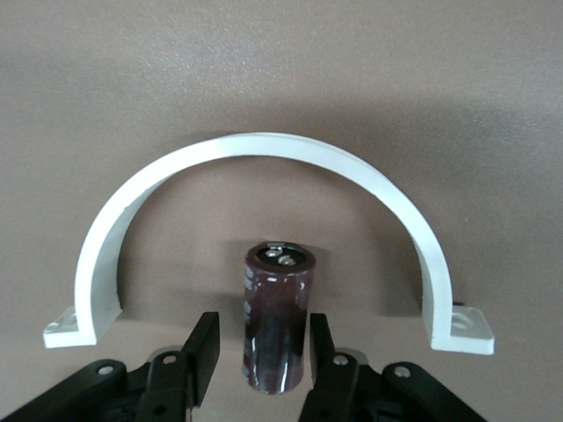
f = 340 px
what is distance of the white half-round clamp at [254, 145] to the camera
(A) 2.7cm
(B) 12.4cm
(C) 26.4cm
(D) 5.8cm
B
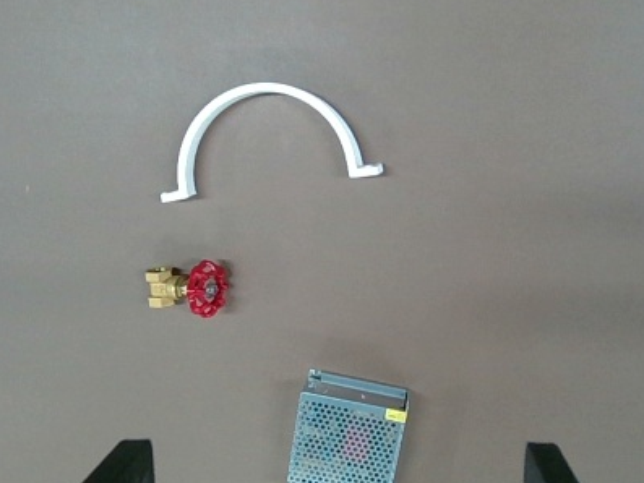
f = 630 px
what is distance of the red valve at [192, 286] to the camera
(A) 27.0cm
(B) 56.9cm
B
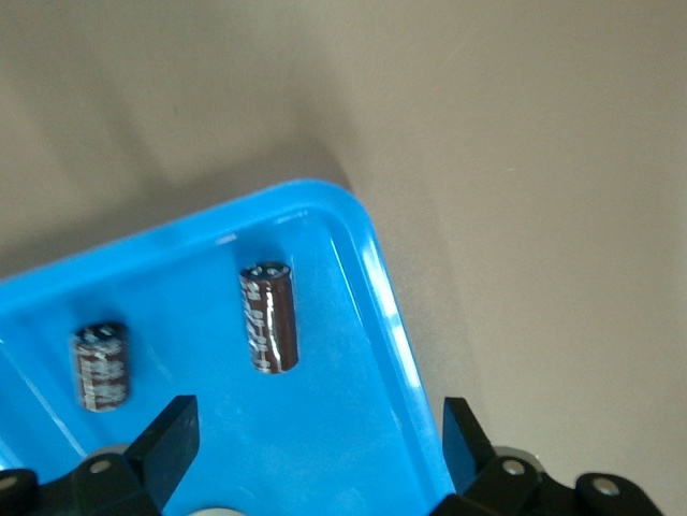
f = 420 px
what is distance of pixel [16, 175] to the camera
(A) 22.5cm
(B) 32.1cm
A
